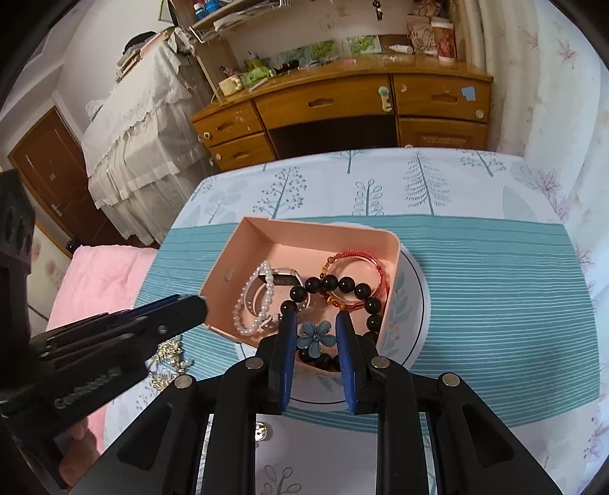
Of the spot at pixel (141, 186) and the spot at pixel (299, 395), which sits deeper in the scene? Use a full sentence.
For the spot at pixel (141, 186) versus the spot at pixel (299, 395), the deeper object is the spot at pixel (141, 186).
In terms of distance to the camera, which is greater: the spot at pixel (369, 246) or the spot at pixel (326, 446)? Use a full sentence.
As for the spot at pixel (369, 246) and the spot at pixel (326, 446), the farther away is the spot at pixel (369, 246).
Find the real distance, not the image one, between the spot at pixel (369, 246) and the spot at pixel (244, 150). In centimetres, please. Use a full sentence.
The straight-line distance between the spot at pixel (369, 246) and the spot at pixel (244, 150) is 91.8 centimetres.
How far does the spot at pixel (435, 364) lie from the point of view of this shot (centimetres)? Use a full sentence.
The camera is separated from the spot at pixel (435, 364) by 16.5 centimetres.
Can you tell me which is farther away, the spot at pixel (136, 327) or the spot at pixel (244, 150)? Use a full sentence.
Comparing the spot at pixel (136, 327) with the spot at pixel (244, 150), the object at greater depth is the spot at pixel (244, 150).
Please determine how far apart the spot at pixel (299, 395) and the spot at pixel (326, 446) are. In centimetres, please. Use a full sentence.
The 3D distance between the spot at pixel (299, 395) and the spot at pixel (326, 446) comes to 5.4 centimetres.
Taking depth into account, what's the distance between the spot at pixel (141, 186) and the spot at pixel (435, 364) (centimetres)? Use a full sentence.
The spot at pixel (141, 186) and the spot at pixel (435, 364) sit about 155.4 centimetres from each other.
